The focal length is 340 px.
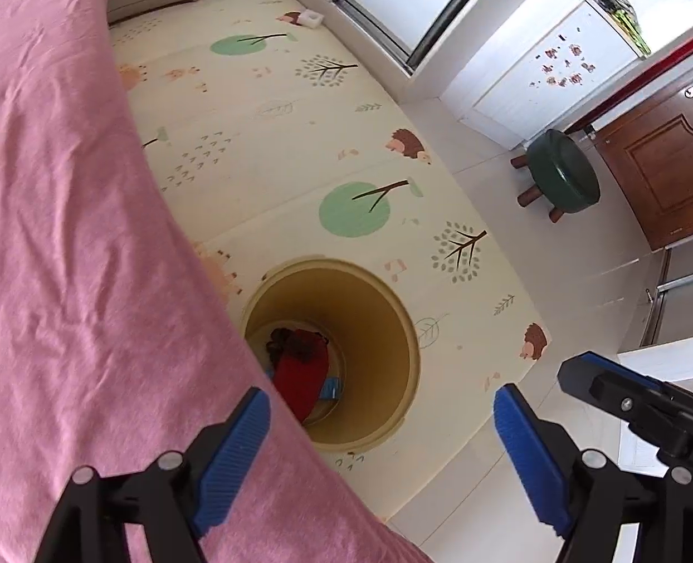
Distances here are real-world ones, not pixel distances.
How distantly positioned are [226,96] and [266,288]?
2.410 ft

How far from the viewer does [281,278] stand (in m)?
0.49

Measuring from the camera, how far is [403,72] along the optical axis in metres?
1.01

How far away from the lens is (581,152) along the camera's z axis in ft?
3.53

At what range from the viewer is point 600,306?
4.016 feet

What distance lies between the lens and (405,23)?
3.058 feet

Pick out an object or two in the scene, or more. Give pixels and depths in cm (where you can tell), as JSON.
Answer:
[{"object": "yellow trash bin", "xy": [375, 317], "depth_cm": 59.8}, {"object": "pink bed", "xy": [48, 261]}, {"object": "patterned play mat", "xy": [282, 150], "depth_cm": 87.9}, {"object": "red wrapper", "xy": [301, 379], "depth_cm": 66.1}, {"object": "green stool", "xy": [562, 172], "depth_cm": 99.2}]

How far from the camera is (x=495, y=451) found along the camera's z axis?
839 mm

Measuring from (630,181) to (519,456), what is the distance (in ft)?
8.26

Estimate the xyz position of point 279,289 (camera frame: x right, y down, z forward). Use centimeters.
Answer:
(-10.5, 1.3, 53.6)

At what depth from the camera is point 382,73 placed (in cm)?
108.2

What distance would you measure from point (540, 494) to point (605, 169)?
98.57 inches

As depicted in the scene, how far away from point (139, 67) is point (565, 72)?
1.40 m

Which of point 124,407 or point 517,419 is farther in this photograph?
point 124,407

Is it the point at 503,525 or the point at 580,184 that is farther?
the point at 580,184

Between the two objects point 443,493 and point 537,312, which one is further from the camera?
point 537,312

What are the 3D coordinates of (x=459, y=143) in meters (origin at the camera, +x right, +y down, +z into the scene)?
(0.409, -0.524, 1.161)

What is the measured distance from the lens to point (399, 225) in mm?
930
